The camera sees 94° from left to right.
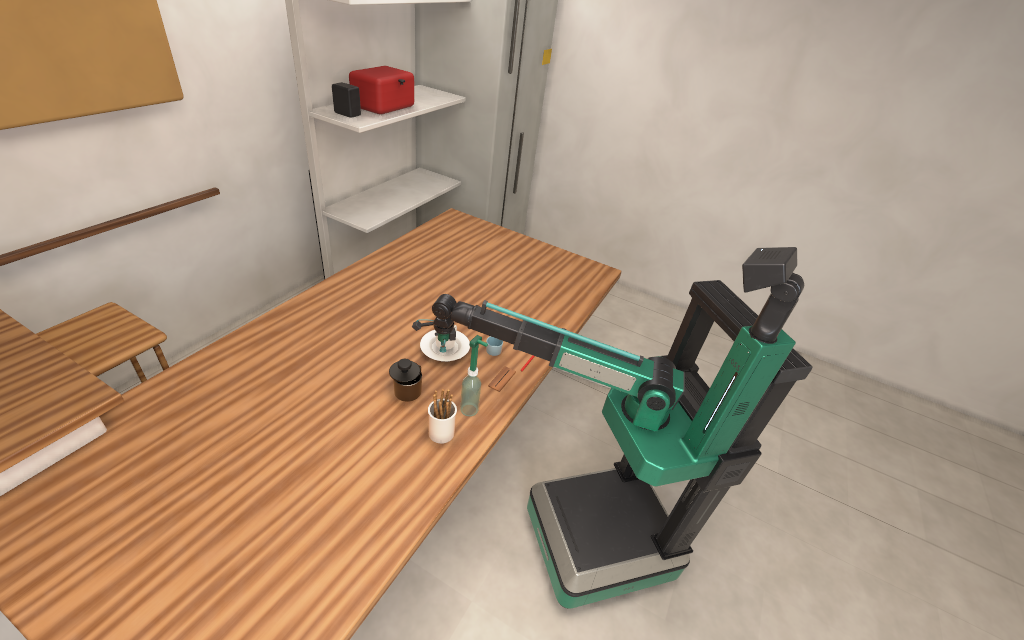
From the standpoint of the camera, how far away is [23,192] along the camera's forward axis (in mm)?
1900

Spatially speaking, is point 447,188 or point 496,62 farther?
point 447,188

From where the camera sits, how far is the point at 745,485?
249.9 cm

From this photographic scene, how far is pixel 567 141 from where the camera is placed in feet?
11.60

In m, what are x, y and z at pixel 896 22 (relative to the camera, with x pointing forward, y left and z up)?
(2.405, -1.924, 1.489)

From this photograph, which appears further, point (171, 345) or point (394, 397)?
point (171, 345)

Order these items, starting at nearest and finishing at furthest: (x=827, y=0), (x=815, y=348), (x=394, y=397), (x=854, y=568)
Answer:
(x=394, y=397) → (x=854, y=568) → (x=827, y=0) → (x=815, y=348)

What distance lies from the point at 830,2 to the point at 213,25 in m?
3.07

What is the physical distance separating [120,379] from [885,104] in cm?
431.9

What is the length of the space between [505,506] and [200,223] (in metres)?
2.18

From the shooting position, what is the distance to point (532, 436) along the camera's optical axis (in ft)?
8.49

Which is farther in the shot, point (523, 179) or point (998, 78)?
point (523, 179)

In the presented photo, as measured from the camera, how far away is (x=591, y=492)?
2.07 m

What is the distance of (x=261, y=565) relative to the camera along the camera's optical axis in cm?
122.2

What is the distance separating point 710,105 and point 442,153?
5.739 ft

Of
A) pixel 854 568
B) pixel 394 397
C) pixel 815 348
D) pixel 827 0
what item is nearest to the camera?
pixel 394 397

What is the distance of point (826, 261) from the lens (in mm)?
3095

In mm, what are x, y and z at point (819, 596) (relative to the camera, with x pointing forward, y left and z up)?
(2086, -1335, -1200)

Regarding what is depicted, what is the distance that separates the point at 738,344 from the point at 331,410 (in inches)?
50.56

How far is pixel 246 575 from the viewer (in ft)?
3.94

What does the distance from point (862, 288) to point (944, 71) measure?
4.065ft

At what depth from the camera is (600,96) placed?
3.27 meters

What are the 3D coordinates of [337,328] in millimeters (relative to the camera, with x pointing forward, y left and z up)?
(1963, 713, -35)
